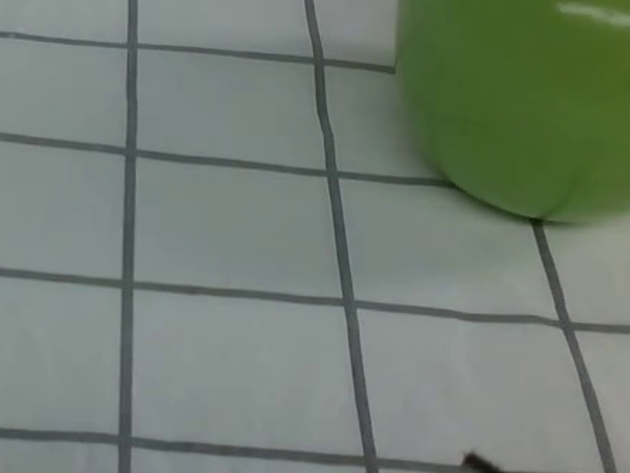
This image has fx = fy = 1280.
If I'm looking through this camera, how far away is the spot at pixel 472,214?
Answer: 32.1 cm.
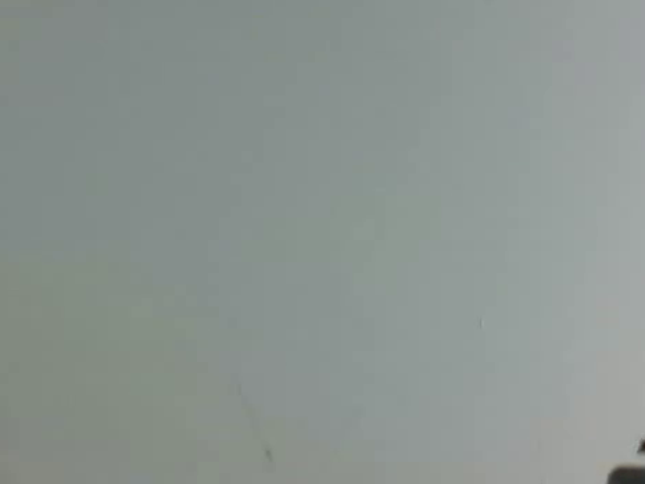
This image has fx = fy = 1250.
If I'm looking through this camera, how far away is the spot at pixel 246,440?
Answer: 38.9 cm.
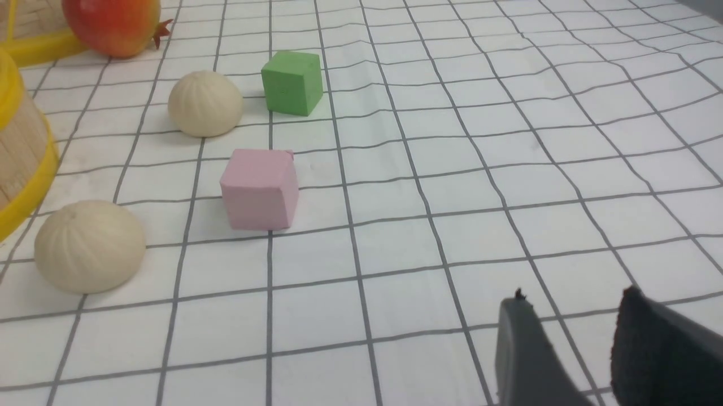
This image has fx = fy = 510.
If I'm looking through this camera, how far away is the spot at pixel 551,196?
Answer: 32.0 cm.
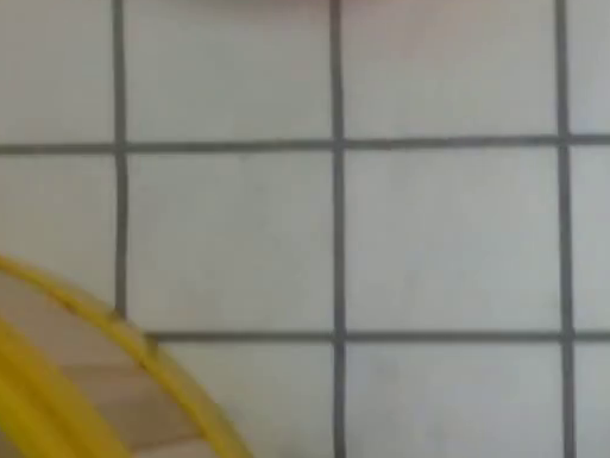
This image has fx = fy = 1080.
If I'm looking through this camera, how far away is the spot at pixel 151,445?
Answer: 19.3 cm.
